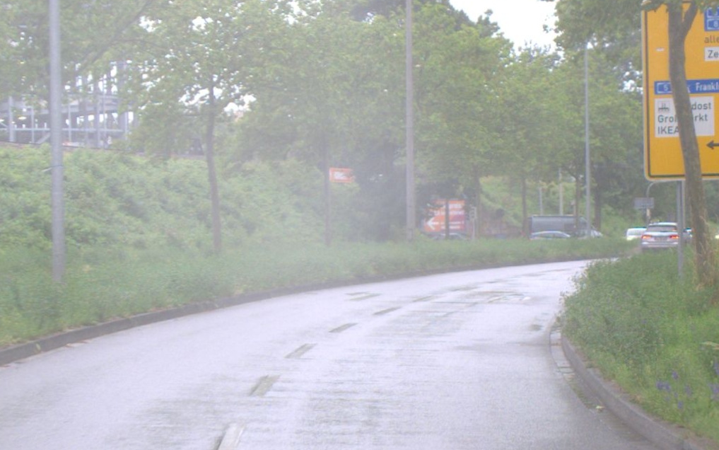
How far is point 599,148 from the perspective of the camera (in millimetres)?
42200

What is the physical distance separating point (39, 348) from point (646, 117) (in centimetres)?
1812

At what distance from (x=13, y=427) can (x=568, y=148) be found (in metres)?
25.4

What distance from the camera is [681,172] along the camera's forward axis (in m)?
42.0

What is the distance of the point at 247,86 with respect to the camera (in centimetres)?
7761

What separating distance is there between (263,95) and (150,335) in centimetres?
4699

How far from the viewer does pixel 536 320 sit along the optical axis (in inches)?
1663

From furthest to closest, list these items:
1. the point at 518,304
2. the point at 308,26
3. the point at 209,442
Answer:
the point at 308,26, the point at 518,304, the point at 209,442

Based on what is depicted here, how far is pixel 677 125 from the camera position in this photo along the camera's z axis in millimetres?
42048

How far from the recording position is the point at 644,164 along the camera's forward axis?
138 feet

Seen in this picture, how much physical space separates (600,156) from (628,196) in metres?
0.84

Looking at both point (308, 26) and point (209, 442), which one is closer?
point (209, 442)

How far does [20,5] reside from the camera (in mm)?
52262

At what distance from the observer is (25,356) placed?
25578 millimetres

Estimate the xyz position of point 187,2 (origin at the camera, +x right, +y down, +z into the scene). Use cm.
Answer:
(-476, -613, 6719)

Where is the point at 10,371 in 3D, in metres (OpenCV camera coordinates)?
(-3.42, 1.43, 23.64)

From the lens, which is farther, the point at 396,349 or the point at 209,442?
the point at 396,349

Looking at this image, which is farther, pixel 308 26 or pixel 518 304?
pixel 308 26

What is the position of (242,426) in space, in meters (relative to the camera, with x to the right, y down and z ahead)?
(-0.88, 1.51, 18.22)

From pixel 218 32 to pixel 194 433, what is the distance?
1971 inches

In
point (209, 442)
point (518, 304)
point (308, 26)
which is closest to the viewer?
point (209, 442)

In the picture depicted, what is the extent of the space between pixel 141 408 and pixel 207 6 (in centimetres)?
4848

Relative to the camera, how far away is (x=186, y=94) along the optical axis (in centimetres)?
7704
